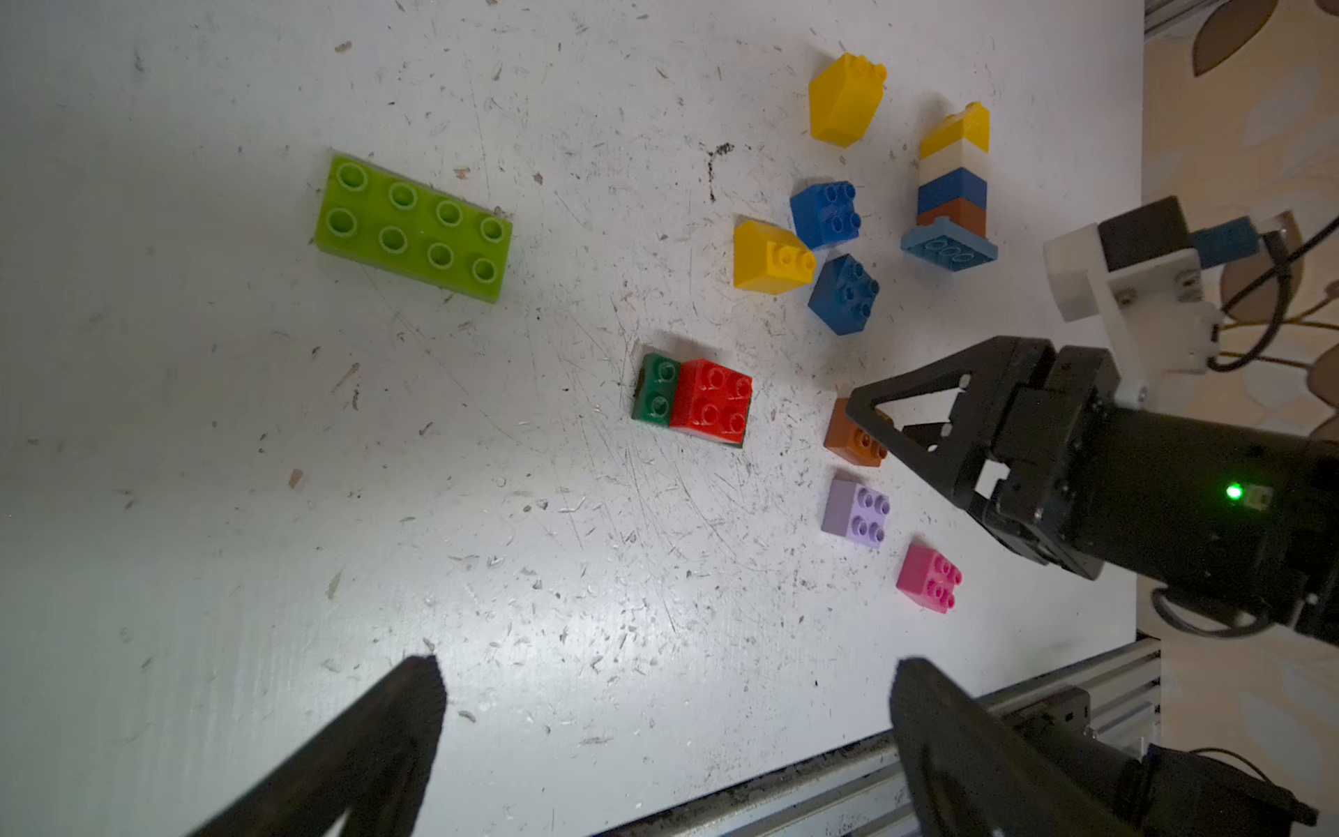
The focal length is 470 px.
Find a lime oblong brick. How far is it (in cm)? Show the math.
Location: (413, 229)
Opposite edges: (400, 275), (428, 187)
Size in the image = sqrt((428 - 400)^2 + (275 - 187)^2) = 92 px
Real size: about 3.4 cm
Distance from the camera = focal length * real size / size in the image = 470 * 3.4 / 92 = 17.4 cm
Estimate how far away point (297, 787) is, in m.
0.062
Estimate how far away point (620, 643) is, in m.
0.225
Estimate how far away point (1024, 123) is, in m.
0.413
